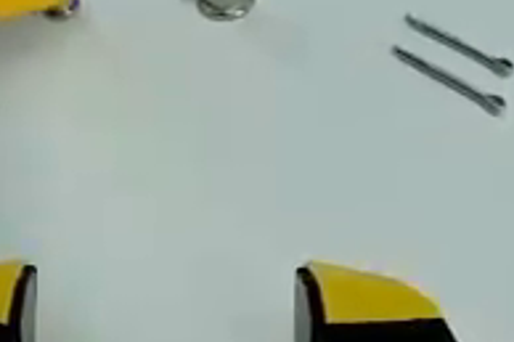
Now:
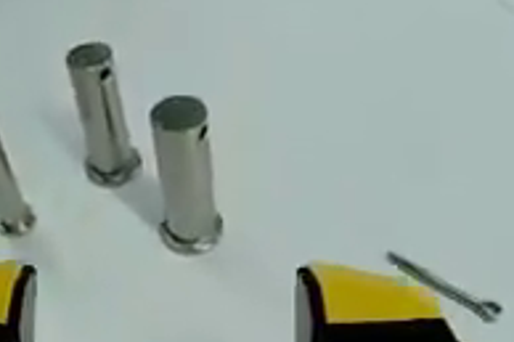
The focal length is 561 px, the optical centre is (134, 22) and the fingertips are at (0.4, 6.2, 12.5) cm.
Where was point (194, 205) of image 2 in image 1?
out of view
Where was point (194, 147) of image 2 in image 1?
out of view
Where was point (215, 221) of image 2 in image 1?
out of view
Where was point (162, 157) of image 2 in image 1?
out of view
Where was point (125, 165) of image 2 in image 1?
out of view
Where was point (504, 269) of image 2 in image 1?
out of view
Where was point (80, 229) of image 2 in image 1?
[121, 6]
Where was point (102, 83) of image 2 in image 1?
out of view
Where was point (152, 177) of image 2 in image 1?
out of view
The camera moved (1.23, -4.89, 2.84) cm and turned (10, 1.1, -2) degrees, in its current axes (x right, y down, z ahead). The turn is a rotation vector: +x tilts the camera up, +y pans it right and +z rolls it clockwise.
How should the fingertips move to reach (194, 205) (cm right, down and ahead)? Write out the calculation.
Same point in image 1: out of view, so can't triangulate
Estimated depth ≈ 19.7 cm
Right of the camera ≈ 2.2 cm
Down from the camera ≈ 6.7 cm
Offset = (right, down, depth) − fingertips = (2.2, 6.7, 19.7) − (0.4, 6.2, 12.5) = (1.8, 0.5, 7.2) cm
Between the fingers? no
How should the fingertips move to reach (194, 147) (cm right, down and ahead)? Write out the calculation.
Same point in image 1: out of view, so can't triangulate
Estimated depth ≈ 18.3 cm
Right of the camera = (x − centre x) × depth ÷ focal length = (194 − 134) × 18.3 ÷ 561 = 2.0 cm
Down from the camera = (y − centre y) × depth ÷ focal length = (147 − 22) × 18.3 ÷ 561 = 4.1 cm
Offset = (right, down, depth) − fingertips = (2.0, 4.1, 18.3) − (0.4, 6.2, 12.5) = (1.6, -2.1, 5.8) cm
Between the fingers? no
